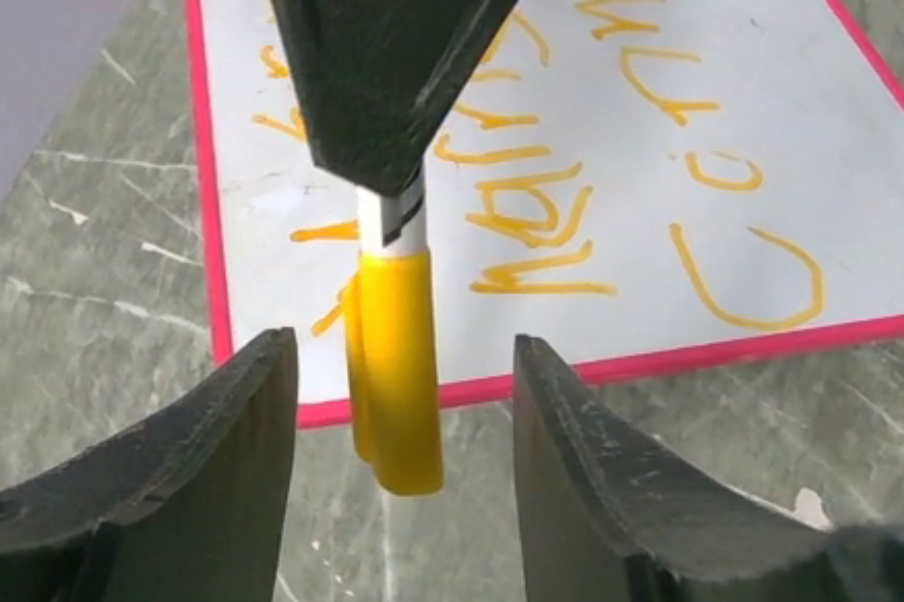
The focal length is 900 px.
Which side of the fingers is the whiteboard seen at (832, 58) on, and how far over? Right 16.6 centimetres
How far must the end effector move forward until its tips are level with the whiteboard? 21.6 centimetres
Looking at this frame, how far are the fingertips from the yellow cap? 1.1 centimetres
